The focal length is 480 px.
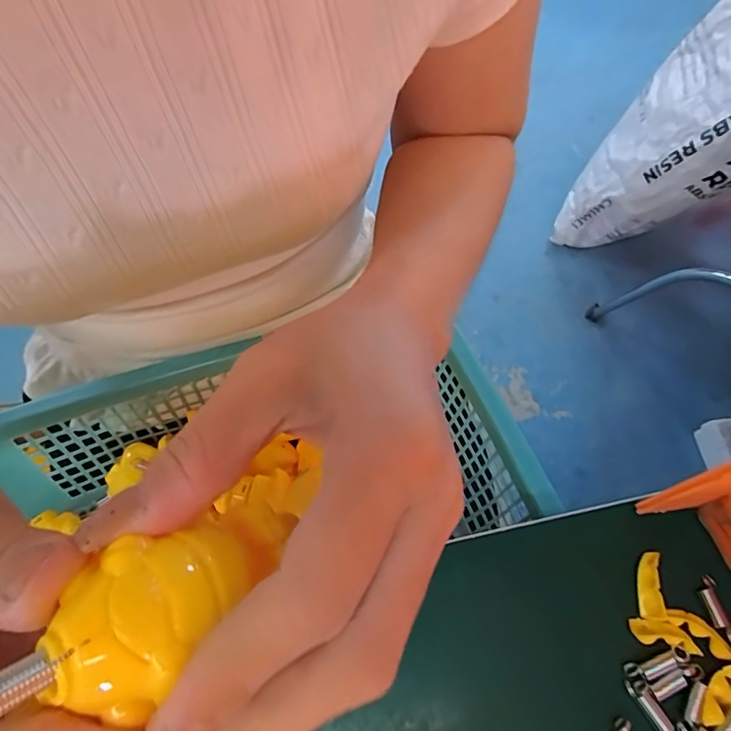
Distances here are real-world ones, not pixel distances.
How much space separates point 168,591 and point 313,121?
5.65 inches

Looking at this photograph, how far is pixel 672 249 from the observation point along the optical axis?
123.8cm

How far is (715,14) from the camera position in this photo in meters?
0.90

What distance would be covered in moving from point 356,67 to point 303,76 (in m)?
0.02

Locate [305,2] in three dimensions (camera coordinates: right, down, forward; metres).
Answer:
(-0.018, -0.106, 0.137)

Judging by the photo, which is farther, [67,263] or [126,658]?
[67,263]

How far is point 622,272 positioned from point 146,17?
1.34 meters

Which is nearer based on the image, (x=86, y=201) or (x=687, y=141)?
(x=86, y=201)

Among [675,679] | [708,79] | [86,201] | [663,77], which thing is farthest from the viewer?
[663,77]

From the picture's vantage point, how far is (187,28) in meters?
0.13

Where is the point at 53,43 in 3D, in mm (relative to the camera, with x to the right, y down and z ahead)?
(-79, -82, 120)

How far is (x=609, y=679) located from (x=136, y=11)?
0.30 meters

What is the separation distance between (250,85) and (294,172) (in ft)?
0.10

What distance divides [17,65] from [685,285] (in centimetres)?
146.7

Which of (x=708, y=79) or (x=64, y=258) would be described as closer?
(x=64, y=258)

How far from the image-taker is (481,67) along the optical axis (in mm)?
229

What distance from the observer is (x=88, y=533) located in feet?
0.36

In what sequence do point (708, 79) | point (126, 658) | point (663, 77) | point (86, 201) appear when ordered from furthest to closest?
point (663, 77)
point (708, 79)
point (86, 201)
point (126, 658)

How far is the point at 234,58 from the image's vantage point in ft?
0.45

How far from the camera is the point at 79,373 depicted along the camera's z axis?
13.64 inches

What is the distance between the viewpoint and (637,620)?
21.8 centimetres

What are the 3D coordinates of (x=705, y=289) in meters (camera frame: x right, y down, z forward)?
(0.897, -0.203, 1.234)

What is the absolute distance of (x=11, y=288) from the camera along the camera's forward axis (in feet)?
0.55
